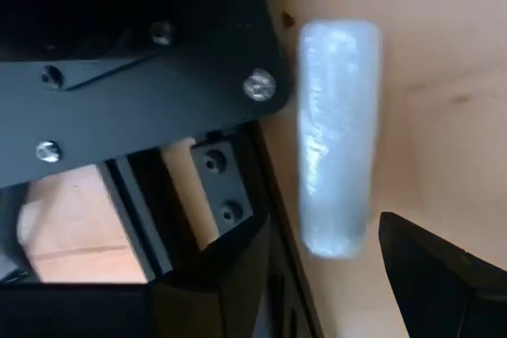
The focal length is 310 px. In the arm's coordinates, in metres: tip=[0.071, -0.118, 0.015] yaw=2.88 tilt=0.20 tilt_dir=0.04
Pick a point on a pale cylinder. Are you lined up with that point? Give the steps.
Pale cylinder: at (337, 141)
Where the gripper would land: (324, 211)
Error right in the image ~ 0.003 m
Error up in the image ~ 0.028 m
Image right, in the arm's axes = (cos(yaw), sin(yaw)) = (cos(2.88), sin(2.88)) = (-0.966, 0.259)
Image up, in the arm's axes = (-sin(yaw), cos(yaw)) = (-0.259, -0.966)
Move = error right * image right + error up * image up = 0.003 * (-0.966, 0.259) + 0.028 * (-0.259, -0.966) = (-0.010, -0.026) m
Goal = tip + move = (0.071, -0.118) + (-0.010, -0.026) = (0.061, -0.144) m
Distance to move = sqrt((-0.010)**2 + (-0.026)**2) = 0.028 m
Lined up (within 0.02 m)? 0.028 >= 0.02, so no
